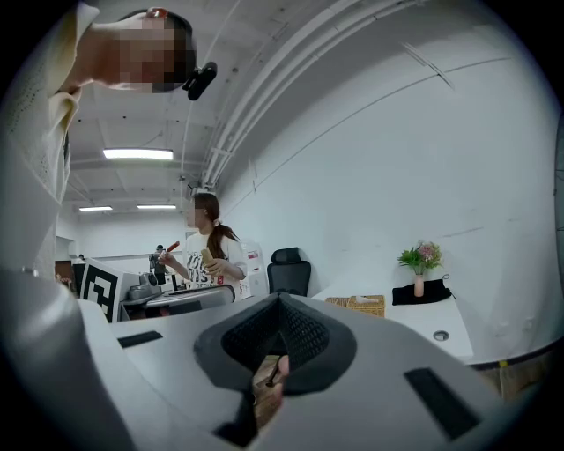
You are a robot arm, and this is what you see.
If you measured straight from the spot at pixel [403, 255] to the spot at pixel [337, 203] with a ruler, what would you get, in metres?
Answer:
About 0.613 metres, straight-line.
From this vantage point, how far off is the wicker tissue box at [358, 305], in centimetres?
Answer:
51.6 centimetres or so.
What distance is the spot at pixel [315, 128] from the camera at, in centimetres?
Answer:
113.9 centimetres.
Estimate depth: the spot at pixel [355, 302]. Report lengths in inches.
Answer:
Somewhere near 21.4 inches.
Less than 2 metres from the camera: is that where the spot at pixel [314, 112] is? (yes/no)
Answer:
Yes.
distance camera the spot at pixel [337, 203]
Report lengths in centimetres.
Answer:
It's 104.1 centimetres away.
